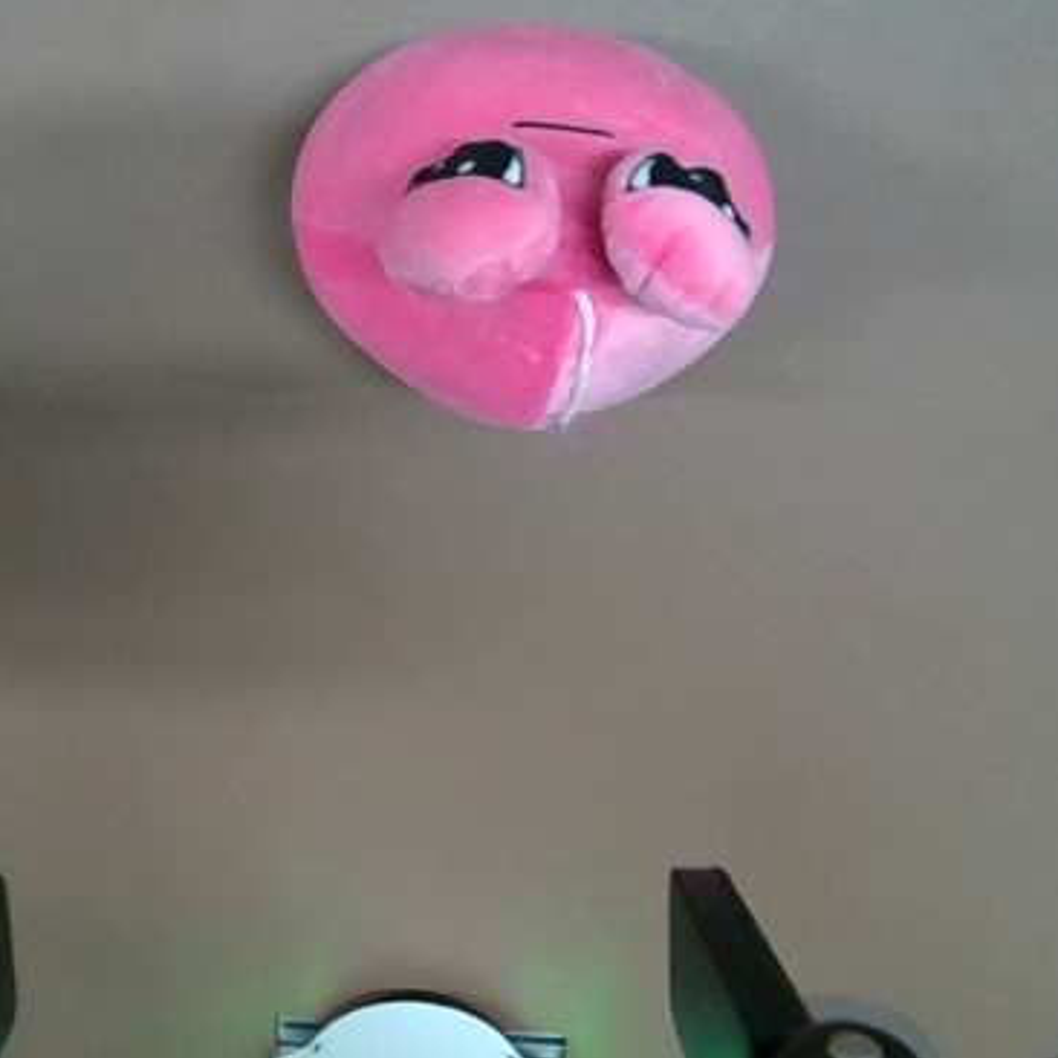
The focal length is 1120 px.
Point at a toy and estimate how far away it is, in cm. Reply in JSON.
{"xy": [533, 206], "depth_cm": 32.3}
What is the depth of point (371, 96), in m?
0.412
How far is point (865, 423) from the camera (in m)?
0.536
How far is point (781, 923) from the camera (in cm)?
66.2
